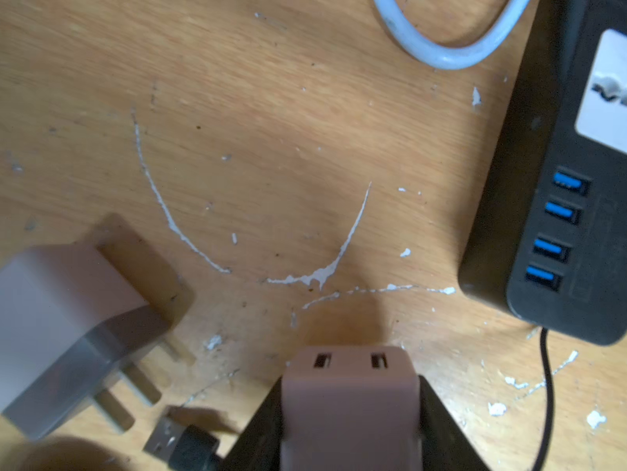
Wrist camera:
(1) Estimate the distance from the fingertips to the black power strip. (Unit: meters) Just the number.
Solution: 0.137
